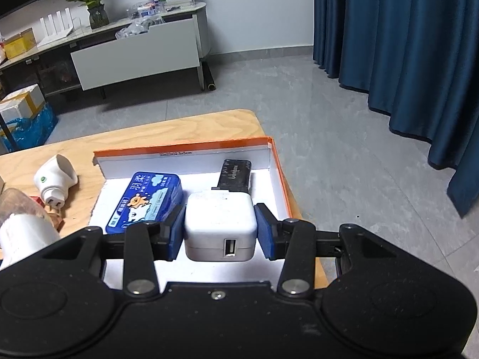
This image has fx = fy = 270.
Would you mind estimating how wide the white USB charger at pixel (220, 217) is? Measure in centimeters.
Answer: 3.2
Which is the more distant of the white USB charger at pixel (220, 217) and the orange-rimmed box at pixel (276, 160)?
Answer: orange-rimmed box
